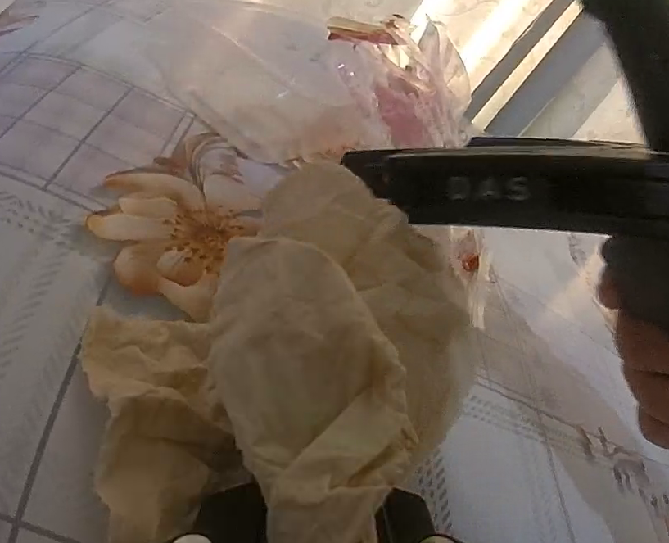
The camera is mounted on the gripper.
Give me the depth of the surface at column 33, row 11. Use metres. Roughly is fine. About 0.24 m.
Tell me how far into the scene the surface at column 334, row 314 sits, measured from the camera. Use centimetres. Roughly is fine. About 9 cm.
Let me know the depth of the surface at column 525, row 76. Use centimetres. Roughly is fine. About 107 cm.
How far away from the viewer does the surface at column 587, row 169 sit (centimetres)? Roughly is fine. About 11 cm.
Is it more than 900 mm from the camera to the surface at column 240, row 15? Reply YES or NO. NO.
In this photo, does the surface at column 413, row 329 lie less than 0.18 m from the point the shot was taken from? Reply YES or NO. YES.
